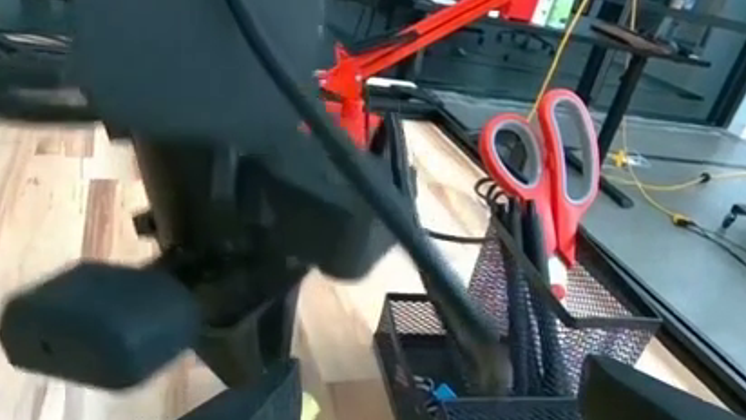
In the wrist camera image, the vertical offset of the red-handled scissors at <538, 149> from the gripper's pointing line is 1 cm up.
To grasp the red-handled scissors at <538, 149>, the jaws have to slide right.
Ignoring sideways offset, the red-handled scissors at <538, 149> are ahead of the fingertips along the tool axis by 22 cm.
